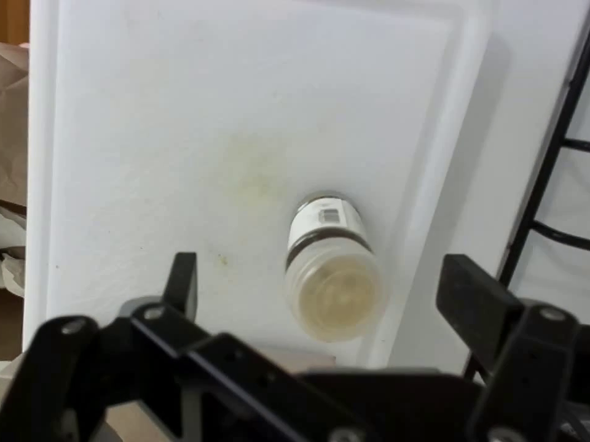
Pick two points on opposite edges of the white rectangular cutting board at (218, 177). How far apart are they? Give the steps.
Actual size ≈ 28.9 cm
Opposite edges: (29, 173), (443, 183)
Size in pixels = sqrt((443 - 29)^2 + (183 - 173)^2) = 414 px
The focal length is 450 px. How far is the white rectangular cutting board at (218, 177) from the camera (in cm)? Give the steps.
Distance from the camera = focal length * actual size / size in pixels = 450 * 28.9 / 414 = 31.4 cm
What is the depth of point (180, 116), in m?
0.30
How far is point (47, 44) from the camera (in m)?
0.31
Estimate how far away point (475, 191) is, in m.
0.31
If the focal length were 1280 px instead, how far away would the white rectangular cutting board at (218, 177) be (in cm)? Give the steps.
Distance from the camera = focal length * actual size / size in pixels = 1280 * 28.9 / 414 = 89.4 cm
